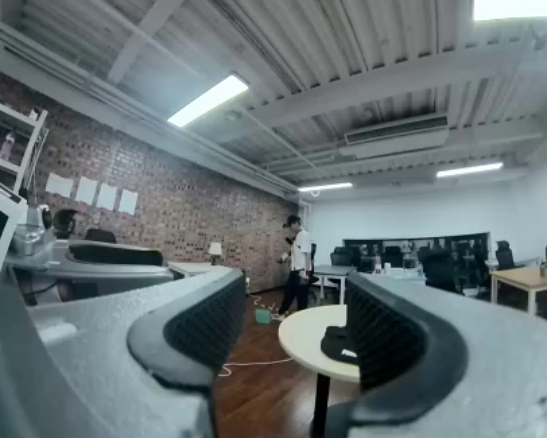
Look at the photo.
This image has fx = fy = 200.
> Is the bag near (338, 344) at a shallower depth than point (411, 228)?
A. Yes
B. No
A.
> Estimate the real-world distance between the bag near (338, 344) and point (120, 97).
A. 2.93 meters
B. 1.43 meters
A.
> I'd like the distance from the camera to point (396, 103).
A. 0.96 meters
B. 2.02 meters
B.
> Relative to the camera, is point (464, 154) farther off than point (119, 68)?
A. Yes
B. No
A.
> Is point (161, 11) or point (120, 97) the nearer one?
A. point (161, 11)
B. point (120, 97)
A.
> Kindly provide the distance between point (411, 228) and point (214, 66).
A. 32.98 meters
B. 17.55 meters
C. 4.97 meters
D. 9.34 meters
C.
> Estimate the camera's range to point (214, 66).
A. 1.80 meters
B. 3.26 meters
A.
